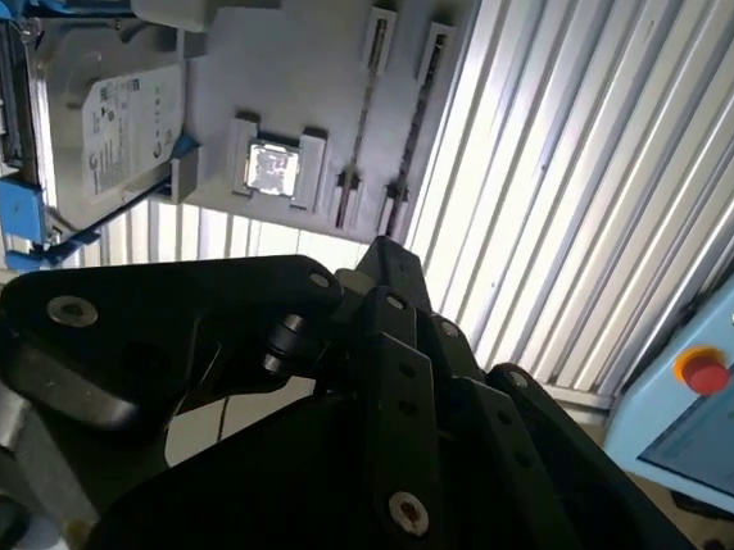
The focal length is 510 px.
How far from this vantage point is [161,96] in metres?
0.31

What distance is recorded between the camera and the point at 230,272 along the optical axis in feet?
0.33

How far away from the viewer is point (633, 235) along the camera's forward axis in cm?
38.0

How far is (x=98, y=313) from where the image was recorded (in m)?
0.07

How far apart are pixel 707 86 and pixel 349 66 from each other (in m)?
0.23

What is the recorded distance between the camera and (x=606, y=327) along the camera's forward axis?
420 mm

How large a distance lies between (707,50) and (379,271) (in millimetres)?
309

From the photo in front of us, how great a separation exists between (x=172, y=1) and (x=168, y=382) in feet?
0.59

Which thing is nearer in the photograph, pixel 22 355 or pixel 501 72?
pixel 22 355

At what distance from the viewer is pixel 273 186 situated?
0.36 m

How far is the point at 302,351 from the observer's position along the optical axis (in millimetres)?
108

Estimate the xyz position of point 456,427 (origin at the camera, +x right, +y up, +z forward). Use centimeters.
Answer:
(1.7, -2.9, 9.5)

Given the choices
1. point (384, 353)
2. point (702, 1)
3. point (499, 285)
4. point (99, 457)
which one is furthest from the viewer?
point (499, 285)

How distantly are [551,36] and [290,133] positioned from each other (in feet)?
0.59

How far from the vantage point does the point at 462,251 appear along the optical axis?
39.4 centimetres

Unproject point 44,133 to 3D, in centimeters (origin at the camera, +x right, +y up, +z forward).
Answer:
(-13.7, 6.0, 21.5)

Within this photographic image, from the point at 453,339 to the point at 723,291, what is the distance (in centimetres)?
34.7

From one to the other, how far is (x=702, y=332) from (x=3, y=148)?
453 millimetres

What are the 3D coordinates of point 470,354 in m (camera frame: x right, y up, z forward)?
(0.025, -0.019, 0.122)

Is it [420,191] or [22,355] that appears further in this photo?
[420,191]

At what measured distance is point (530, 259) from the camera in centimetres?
39.4

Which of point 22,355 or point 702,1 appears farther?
point 702,1

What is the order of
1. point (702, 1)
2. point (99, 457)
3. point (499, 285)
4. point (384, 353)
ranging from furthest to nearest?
point (499, 285) > point (702, 1) > point (384, 353) > point (99, 457)
